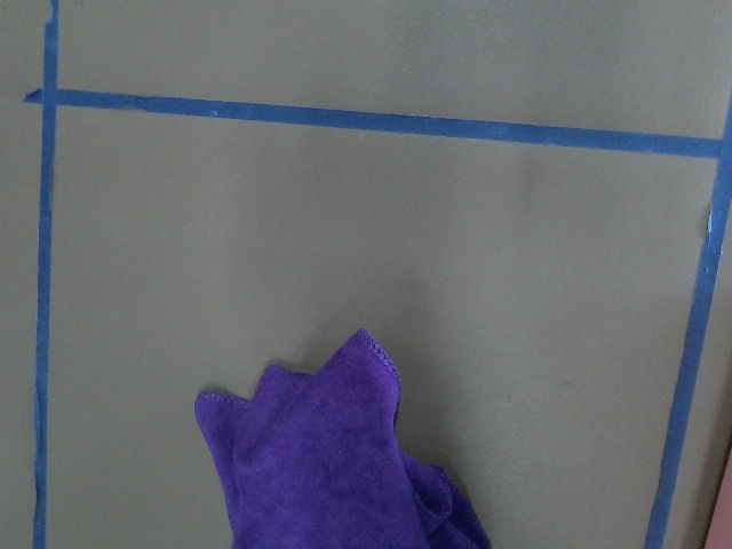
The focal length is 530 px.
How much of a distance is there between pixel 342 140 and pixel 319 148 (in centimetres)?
1.4

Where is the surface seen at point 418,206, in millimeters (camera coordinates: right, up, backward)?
(29, 38, -306)

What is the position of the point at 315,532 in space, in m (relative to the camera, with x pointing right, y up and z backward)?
(-0.030, -0.148, -0.301)

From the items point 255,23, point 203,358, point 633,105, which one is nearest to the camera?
point 633,105

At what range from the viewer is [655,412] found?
29.8 centimetres

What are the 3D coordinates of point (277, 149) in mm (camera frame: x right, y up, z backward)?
(-54, 74, -315)

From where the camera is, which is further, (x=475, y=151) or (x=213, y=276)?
(x=213, y=276)

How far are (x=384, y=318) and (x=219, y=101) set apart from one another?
0.164 meters

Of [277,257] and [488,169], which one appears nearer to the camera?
[488,169]

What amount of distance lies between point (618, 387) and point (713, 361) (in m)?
0.051

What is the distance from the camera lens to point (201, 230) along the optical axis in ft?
1.081

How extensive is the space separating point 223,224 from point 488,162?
0.163m

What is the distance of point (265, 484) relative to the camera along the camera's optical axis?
305mm

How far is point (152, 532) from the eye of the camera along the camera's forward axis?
36.2 cm

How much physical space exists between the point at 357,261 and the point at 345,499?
13.4cm

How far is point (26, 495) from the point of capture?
1.234 ft

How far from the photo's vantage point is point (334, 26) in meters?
0.300

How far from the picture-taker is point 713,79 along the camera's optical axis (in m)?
0.272

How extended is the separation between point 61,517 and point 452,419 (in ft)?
0.942

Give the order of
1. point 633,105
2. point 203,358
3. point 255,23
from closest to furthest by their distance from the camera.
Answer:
point 633,105
point 255,23
point 203,358

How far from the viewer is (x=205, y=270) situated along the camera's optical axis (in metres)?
0.333

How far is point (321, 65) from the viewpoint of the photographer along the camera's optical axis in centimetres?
30.4

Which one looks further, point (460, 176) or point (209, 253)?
point (209, 253)
